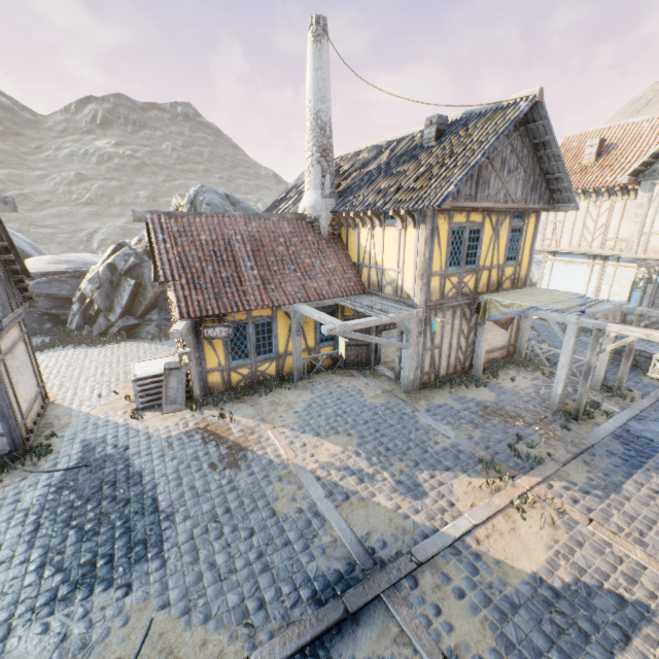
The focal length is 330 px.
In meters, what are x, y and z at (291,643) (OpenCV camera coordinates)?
(-0.51, 4.27, 4.49)

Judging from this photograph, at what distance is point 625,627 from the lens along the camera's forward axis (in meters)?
4.69

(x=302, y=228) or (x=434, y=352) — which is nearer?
(x=434, y=352)

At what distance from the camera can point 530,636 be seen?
181 inches

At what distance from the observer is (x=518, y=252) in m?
12.0

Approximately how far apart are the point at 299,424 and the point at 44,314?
1674cm

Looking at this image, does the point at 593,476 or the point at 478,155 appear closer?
the point at 593,476

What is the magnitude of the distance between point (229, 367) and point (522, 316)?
37.2ft

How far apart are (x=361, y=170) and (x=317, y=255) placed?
14.4 feet

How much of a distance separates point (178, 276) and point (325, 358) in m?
5.92

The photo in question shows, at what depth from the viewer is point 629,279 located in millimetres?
15453

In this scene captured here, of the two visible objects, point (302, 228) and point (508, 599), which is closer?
point (508, 599)

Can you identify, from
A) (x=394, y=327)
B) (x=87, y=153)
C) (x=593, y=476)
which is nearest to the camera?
(x=593, y=476)

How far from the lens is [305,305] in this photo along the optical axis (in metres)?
10.7

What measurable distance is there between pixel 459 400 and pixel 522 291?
4539 mm

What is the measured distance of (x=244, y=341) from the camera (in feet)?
35.6

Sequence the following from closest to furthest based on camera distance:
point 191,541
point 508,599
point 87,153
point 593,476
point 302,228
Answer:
1. point 508,599
2. point 191,541
3. point 593,476
4. point 302,228
5. point 87,153

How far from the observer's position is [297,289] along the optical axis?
1126 cm

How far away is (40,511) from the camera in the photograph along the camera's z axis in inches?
261

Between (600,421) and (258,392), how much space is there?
10.3 metres

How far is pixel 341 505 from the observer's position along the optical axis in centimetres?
674

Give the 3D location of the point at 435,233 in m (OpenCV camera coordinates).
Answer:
(3.10, -2.82, 9.66)

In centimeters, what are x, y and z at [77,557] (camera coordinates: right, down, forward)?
(-436, 395, 571)
